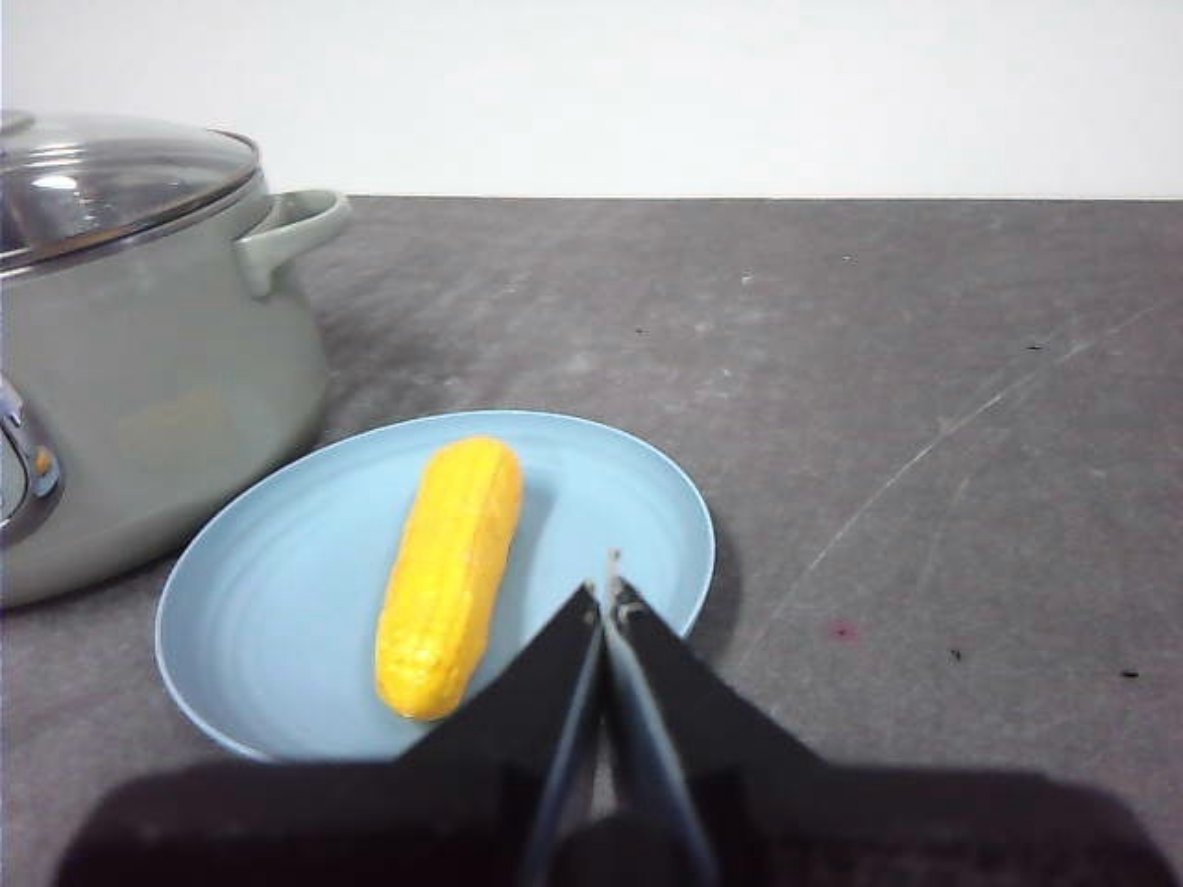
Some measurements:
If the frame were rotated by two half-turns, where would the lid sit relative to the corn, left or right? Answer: left
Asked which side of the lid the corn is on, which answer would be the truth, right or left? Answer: right
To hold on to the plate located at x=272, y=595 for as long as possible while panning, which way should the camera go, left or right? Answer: left
